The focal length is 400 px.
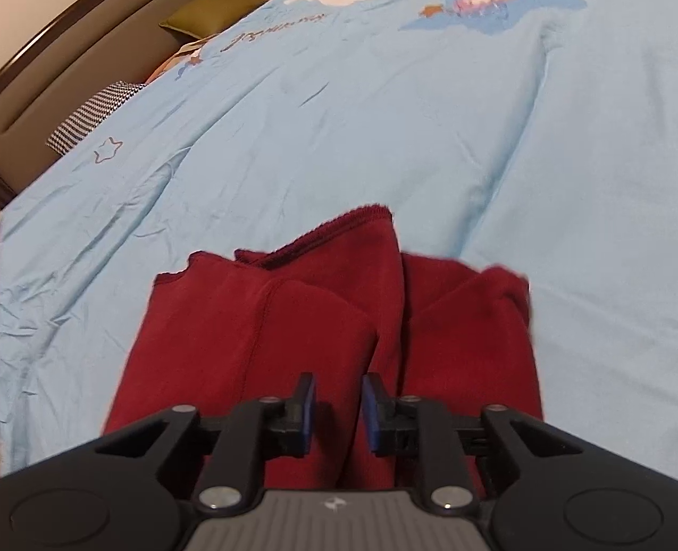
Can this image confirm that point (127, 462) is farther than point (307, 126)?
No

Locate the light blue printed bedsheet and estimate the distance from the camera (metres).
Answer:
(385, 131), 0.358 metres

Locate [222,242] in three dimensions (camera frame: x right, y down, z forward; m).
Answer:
(-0.115, -0.033, 0.379)

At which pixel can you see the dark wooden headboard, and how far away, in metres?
[83,57], 1.284 metres

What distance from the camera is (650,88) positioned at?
0.237m

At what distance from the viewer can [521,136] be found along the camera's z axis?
0.916 feet

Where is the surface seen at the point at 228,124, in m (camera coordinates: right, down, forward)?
(-0.164, -0.225, 0.543)

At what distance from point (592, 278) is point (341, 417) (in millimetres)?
160

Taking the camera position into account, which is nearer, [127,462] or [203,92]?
[127,462]

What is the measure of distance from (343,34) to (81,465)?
716 mm

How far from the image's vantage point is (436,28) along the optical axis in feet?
1.501

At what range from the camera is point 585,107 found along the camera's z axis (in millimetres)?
262

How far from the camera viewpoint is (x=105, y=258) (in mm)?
471

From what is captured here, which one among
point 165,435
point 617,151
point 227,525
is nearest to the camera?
point 227,525

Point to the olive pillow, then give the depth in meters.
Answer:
(210, 14), 1.453 meters

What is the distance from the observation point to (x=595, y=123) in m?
0.250

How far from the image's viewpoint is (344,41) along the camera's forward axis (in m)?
0.573

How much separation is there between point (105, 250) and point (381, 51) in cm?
46.9

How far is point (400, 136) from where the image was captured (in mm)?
343

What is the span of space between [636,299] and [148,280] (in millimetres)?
440
